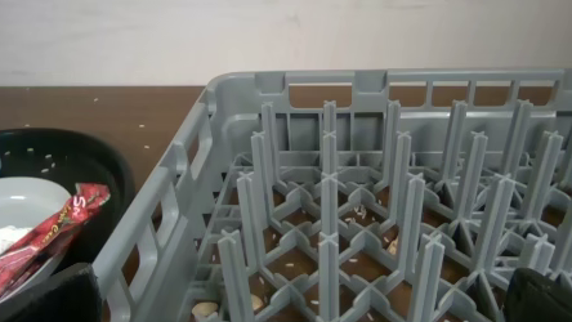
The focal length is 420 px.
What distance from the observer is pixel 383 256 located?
0.313 meters

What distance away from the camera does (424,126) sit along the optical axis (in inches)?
16.02

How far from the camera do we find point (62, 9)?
60.9 cm

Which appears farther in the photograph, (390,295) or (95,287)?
(390,295)

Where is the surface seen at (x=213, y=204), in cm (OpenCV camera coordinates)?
(-6.3, 3.7, 37.0)

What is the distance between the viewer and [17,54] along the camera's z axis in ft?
2.164

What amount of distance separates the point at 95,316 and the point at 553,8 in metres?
0.631

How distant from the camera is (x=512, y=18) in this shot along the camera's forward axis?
54.2 cm

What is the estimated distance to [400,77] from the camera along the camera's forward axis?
387 millimetres

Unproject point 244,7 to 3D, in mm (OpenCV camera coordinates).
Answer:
(-58, -216, 575)

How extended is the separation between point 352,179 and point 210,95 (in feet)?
0.511

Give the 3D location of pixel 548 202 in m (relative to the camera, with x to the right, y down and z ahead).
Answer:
(0.221, 0.035, 0.348)

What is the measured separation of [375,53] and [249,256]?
15.38 inches

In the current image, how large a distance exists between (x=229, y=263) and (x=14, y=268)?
0.187m

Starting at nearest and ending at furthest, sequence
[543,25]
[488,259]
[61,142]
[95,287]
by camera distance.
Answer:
[95,287] < [488,259] < [61,142] < [543,25]

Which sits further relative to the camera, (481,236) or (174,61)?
(174,61)

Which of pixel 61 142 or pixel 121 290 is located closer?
pixel 121 290

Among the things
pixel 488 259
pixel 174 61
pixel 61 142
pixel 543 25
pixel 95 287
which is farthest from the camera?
pixel 174 61

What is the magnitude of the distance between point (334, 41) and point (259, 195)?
0.333 metres

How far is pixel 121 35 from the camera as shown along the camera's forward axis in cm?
62.1

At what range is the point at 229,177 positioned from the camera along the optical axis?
0.409 m

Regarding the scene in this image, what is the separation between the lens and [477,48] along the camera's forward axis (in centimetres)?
56.9

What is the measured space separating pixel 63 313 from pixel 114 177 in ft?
1.220
